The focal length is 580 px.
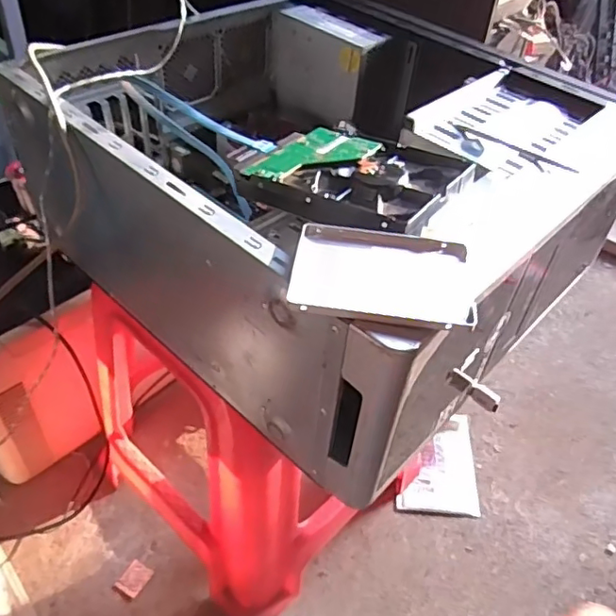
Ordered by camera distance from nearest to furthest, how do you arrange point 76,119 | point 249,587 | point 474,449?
point 76,119 < point 249,587 < point 474,449

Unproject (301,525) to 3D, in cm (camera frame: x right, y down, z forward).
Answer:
(-0.8, 26.8, 71.7)

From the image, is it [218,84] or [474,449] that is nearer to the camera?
[218,84]

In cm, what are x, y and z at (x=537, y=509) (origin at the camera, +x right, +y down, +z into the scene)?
(36.7, 32.3, 92.0)

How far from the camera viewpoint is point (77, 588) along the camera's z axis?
80.9 cm

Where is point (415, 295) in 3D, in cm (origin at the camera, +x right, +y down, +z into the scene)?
(6.0, -0.7, 32.0)

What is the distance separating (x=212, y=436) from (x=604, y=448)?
2.486 ft

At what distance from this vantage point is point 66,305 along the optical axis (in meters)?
0.743

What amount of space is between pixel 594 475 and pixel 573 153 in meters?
0.716

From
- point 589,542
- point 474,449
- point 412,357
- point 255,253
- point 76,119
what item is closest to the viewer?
point 412,357

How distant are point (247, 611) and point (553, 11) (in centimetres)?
157.9

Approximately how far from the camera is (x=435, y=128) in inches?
19.43

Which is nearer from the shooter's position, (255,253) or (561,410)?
(255,253)

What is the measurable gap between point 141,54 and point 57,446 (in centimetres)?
59.6

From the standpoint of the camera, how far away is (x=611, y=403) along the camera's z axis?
1.085 meters

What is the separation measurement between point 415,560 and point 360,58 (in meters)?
0.683

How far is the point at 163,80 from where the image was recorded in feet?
2.051

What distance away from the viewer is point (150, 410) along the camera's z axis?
0.983 meters

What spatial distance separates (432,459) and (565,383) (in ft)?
1.163

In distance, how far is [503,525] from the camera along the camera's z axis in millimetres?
898

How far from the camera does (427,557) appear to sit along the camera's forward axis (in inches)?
33.42

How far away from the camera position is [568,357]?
1.167 metres

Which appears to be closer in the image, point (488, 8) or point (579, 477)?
point (579, 477)
